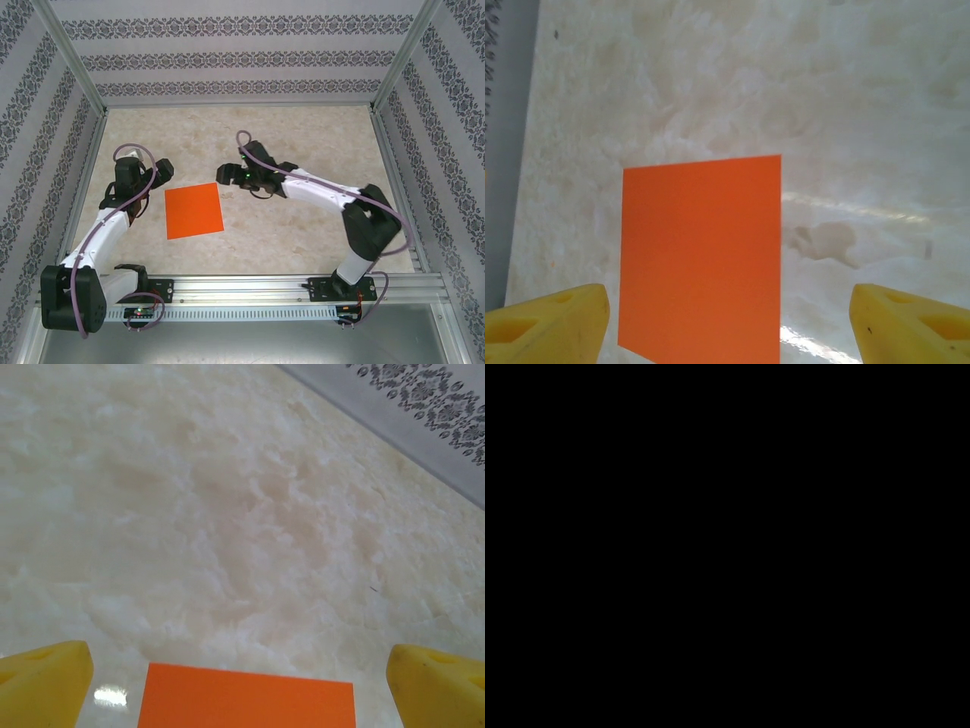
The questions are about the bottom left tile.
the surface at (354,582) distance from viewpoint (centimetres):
32
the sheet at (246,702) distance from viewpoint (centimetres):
23
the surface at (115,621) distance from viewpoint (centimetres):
21
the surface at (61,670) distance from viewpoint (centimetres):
8
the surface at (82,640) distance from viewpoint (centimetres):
19
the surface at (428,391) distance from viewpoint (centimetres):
43
